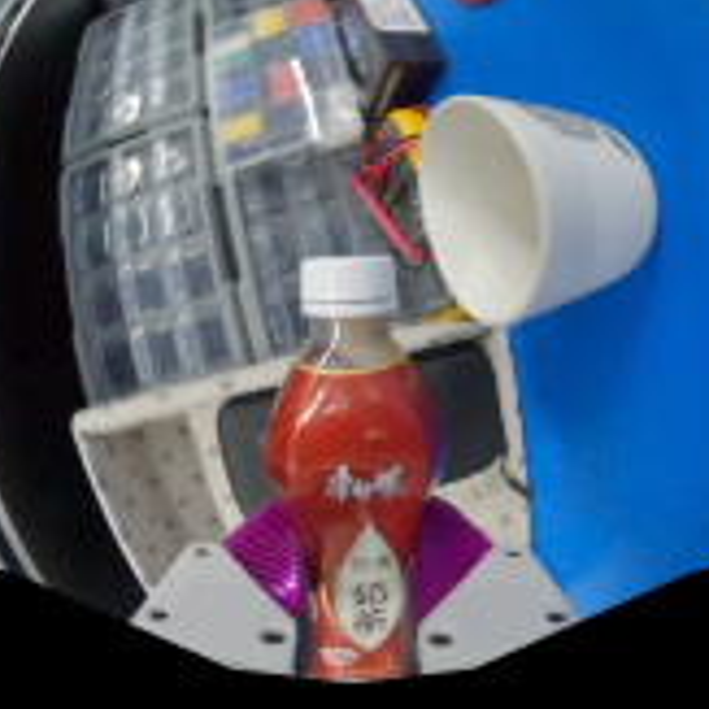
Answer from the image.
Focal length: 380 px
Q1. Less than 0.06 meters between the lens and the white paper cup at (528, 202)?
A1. nope

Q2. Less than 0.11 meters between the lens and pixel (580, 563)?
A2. nope

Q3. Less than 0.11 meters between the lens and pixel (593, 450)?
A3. nope

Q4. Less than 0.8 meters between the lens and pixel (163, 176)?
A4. yep

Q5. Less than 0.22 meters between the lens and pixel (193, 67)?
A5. nope

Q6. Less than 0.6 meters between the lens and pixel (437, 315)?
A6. yep

